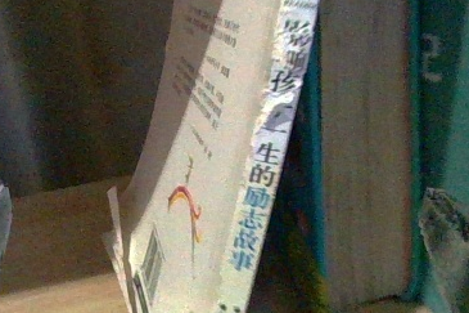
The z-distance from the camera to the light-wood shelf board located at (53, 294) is 29.4 centimeters.
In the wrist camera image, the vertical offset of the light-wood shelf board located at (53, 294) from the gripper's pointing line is 17.6 centimeters down.
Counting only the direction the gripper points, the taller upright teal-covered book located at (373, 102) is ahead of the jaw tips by 9.9 centimeters.
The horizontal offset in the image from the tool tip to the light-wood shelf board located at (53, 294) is 7.5 centimeters to the left.
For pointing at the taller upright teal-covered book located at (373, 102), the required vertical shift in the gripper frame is down.
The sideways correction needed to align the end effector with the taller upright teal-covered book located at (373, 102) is 7.4 centimeters to the right.
